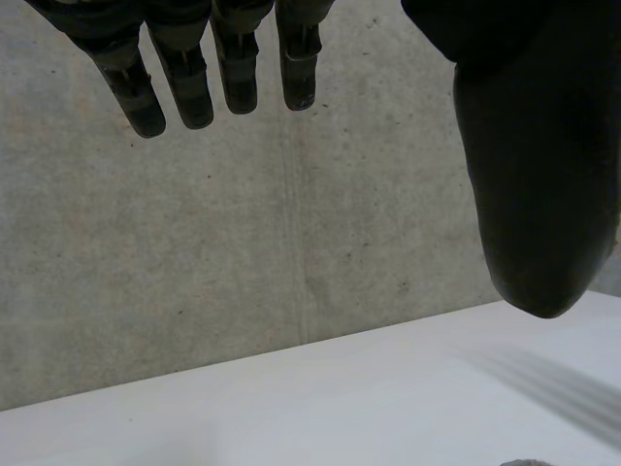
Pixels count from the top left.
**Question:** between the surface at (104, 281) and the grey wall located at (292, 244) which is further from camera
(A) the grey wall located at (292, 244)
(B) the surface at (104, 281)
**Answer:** A

